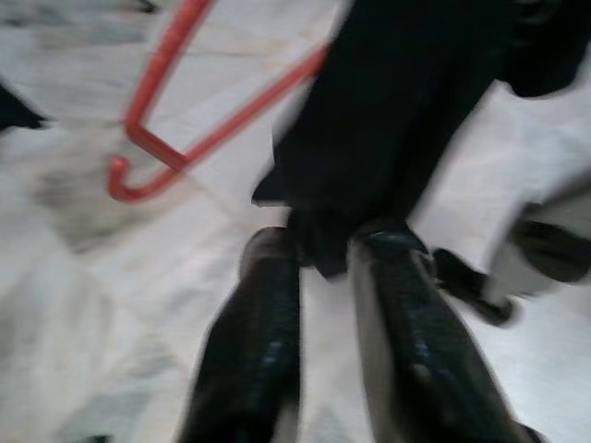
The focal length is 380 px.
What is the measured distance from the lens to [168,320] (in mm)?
755

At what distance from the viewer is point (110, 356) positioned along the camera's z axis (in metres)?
0.751

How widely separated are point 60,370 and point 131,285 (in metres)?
0.219

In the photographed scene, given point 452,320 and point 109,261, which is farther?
point 109,261

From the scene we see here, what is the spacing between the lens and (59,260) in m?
0.818

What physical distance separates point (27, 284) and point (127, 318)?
0.835 ft

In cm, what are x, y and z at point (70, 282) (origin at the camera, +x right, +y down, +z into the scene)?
(-49.3, 13.1, 80.3)

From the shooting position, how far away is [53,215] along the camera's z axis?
84.7 centimetres

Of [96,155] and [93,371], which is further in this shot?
[96,155]

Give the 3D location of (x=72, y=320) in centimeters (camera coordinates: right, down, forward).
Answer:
(-47.6, 20.8, 78.2)

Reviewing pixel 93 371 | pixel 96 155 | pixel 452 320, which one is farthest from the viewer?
pixel 96 155

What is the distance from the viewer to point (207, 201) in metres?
0.822

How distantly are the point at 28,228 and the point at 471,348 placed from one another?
101.3 centimetres

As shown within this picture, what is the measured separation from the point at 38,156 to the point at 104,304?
41.5 centimetres

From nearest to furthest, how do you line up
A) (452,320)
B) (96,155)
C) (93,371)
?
(452,320) < (93,371) < (96,155)

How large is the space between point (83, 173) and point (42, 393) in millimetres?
479

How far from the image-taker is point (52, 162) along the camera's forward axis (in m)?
0.886

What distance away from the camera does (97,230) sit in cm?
82.7

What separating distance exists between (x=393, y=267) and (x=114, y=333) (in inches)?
32.46

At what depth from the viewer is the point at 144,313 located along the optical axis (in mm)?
766

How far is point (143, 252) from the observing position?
2.635ft

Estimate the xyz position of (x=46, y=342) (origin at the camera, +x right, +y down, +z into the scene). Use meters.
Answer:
(-0.528, 0.253, 0.778)
